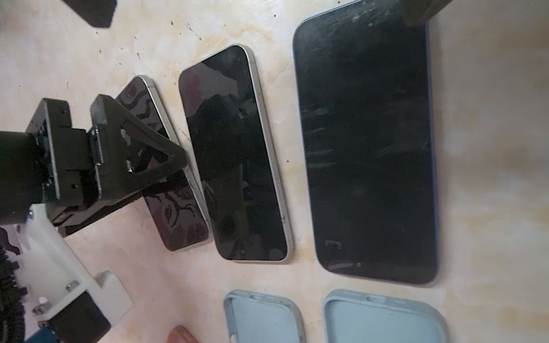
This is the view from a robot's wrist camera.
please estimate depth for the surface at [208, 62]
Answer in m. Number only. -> 0.218
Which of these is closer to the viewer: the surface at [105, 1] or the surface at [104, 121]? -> surface at [105, 1]
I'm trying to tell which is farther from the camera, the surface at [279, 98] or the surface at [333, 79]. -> surface at [279, 98]
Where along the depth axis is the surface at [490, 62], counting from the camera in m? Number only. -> 0.145
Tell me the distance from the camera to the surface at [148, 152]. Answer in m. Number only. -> 0.231
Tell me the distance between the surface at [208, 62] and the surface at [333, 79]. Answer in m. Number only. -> 0.095
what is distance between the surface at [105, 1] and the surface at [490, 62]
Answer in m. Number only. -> 0.159
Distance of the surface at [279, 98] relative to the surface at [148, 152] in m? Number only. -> 0.110
